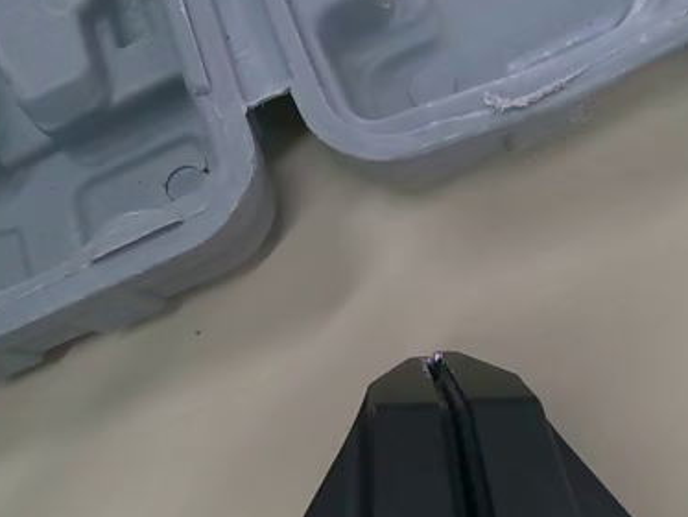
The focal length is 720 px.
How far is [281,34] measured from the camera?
0.12 metres

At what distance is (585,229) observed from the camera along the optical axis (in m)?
0.11

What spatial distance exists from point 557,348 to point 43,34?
109 mm

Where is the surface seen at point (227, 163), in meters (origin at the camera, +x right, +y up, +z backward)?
(-0.019, 0.015, -0.121)

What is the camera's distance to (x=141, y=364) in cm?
12.9

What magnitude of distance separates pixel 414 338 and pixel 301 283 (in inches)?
0.86

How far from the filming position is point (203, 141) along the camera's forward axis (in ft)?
0.42

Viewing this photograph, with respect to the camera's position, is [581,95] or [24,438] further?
[24,438]

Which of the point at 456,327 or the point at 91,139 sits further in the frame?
the point at 91,139

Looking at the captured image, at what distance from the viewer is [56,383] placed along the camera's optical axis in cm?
13.3

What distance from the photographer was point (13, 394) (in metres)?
0.14

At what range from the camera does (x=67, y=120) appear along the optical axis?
0.14 meters

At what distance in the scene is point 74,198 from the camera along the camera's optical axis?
0.14m

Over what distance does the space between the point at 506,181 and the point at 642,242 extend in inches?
0.92

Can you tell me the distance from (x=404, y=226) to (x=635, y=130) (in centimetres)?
3.9

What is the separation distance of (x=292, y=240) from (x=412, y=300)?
0.02 m

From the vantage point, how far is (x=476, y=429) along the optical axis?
70 mm

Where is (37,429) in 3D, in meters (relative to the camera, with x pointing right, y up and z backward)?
(-0.055, -0.031, -0.130)

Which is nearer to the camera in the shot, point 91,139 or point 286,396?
point 286,396

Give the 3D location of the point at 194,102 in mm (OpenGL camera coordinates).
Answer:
(-25, 26, -127)

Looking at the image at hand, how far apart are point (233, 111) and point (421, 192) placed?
0.03 m
